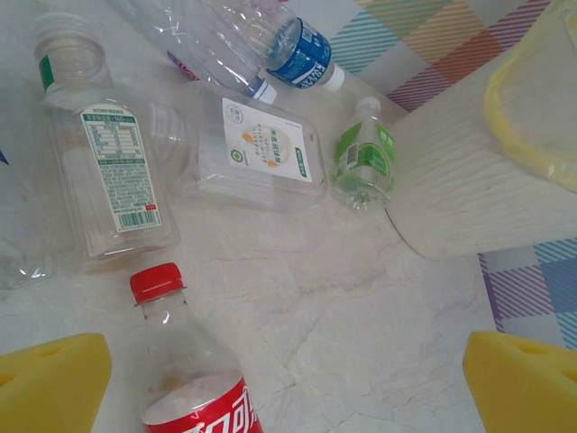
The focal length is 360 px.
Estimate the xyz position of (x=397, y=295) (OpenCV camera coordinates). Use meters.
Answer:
(0.142, 0.097, 0.441)

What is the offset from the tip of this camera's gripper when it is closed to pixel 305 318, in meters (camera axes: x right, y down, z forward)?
(0.020, 0.060, 0.239)

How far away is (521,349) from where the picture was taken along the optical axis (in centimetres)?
7.8

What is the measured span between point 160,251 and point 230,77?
0.17m

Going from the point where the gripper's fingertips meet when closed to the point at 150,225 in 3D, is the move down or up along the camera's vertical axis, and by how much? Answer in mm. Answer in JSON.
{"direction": "up", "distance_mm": 30}

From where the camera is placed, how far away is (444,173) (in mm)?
413

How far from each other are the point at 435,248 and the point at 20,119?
18.39 inches

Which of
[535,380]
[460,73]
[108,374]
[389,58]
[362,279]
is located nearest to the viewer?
[535,380]

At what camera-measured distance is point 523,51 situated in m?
0.35

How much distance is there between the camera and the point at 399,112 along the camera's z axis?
2.044 ft

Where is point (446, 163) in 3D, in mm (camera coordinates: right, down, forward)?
(190, -63, 411)

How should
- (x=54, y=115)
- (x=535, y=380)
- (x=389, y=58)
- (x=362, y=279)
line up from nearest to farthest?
(x=535, y=380) → (x=54, y=115) → (x=362, y=279) → (x=389, y=58)

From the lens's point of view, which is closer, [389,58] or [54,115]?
[54,115]

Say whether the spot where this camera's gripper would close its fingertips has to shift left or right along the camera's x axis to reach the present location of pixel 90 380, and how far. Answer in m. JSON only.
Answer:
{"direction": "left", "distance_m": 0.048}

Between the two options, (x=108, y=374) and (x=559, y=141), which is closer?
(x=108, y=374)

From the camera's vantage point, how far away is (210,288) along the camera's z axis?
278mm

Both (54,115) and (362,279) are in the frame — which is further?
(362,279)

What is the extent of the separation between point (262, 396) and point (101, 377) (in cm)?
21.5

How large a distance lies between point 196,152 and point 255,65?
0.13m

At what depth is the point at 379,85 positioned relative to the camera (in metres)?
0.59

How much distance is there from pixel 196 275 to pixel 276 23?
28.0cm

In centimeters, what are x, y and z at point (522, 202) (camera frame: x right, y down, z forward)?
(24.8, -1.6, 36.4)

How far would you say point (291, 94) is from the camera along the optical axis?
0.43 m

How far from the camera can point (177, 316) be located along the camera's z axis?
8.62 inches

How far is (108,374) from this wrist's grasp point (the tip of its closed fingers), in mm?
48

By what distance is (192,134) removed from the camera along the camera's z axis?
9.90 inches

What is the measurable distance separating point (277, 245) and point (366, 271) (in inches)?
5.29
